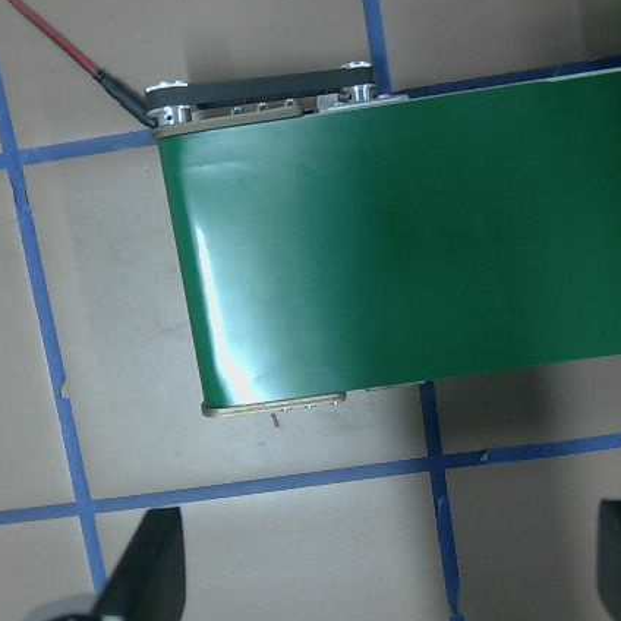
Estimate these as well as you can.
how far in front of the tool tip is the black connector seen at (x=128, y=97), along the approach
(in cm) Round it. Around 27cm forward.
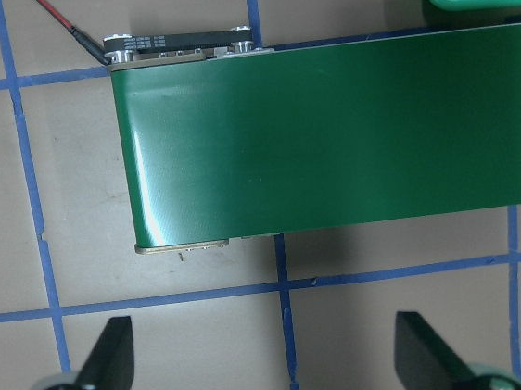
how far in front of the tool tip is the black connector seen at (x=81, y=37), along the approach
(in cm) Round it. Around 26cm forward.
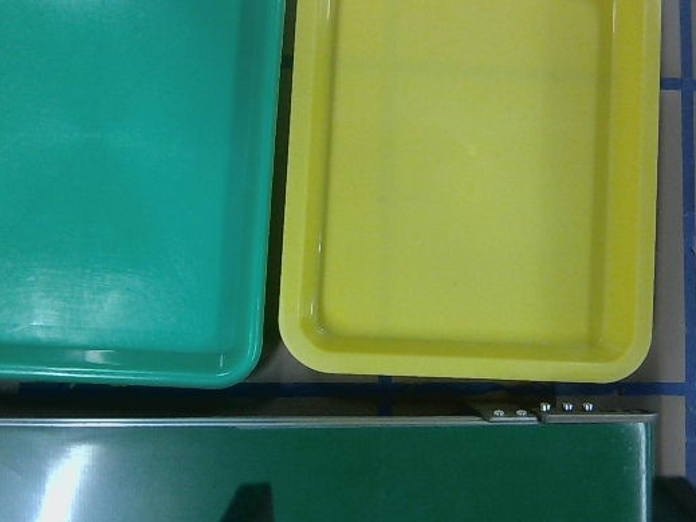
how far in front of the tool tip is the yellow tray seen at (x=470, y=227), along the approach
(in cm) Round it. Around 31cm forward.
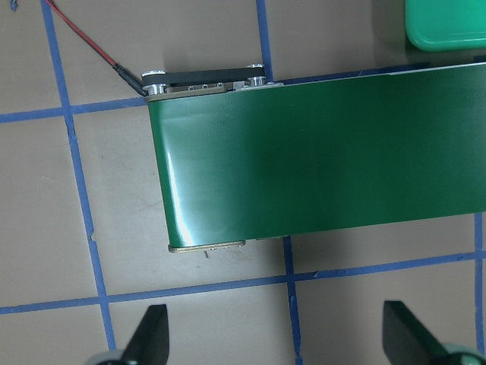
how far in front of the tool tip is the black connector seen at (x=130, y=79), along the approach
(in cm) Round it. Around 26cm forward.
